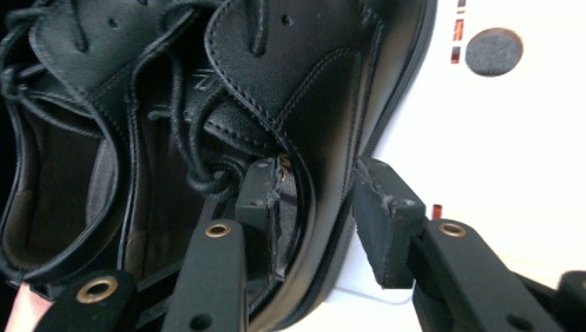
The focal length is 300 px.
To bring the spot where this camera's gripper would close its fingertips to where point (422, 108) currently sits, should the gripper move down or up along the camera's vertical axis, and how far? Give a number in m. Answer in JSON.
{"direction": "up", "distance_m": 0.068}

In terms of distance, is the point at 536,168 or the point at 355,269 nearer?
the point at 536,168

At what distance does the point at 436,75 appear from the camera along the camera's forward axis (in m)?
0.319

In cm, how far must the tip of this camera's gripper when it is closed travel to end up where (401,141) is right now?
24.7

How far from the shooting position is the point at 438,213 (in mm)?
311

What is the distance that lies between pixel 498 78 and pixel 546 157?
8.7cm

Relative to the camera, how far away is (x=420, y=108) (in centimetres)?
32.4

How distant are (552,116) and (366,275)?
0.786 feet

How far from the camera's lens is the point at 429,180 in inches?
12.44

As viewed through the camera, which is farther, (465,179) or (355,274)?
(355,274)

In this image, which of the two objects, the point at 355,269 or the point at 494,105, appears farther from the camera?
the point at 355,269

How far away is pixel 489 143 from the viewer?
0.296 meters

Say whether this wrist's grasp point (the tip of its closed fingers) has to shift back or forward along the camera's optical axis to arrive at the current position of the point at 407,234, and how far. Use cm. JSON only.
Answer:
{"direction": "back", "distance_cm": 3.4}

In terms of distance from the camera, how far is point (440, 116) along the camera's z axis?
31.5cm

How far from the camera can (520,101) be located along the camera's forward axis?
11.33 inches

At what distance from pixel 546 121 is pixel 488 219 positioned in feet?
0.347

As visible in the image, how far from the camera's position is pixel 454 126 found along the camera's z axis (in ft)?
1.016

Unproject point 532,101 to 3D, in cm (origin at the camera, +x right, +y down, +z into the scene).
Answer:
(22.9, -6.1, 28.4)

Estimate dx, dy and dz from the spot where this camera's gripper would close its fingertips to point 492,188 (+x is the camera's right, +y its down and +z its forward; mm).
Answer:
(188, 16, 182)

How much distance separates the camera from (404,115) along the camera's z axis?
33.1 cm

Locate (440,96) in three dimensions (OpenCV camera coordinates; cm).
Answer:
(15.6, -7.4, 31.6)

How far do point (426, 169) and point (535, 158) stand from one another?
9.5 centimetres

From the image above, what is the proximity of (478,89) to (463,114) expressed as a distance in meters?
0.028

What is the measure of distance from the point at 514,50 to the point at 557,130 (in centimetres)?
8.6

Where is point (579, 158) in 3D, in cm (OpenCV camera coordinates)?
(25.9, -0.7, 26.9)
